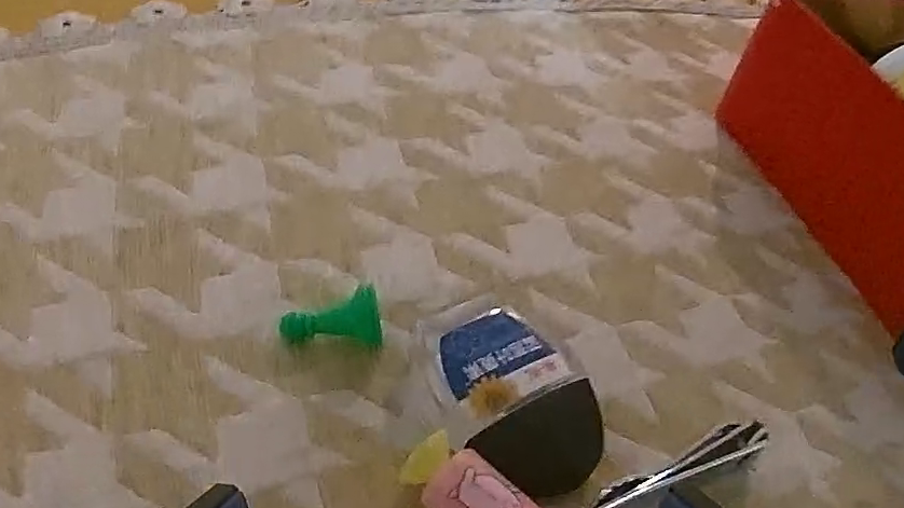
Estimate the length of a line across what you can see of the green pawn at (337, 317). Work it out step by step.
Physical size ≈ 2.5 cm
Opposite edges: (281, 317), (381, 317)
Apparent size = 381 - 281 = 100 px
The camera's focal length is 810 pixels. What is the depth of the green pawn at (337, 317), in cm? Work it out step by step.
Depth = focal length * physical size / apparent size = 810 * 2.5 / 100 = 20.2 cm
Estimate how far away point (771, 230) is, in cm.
27.2
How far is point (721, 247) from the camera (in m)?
0.258
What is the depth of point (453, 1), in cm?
32.6
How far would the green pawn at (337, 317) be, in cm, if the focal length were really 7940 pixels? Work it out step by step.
Depth = focal length * physical size / apparent size = 7940 * 2.5 / 100 = 198.5 cm
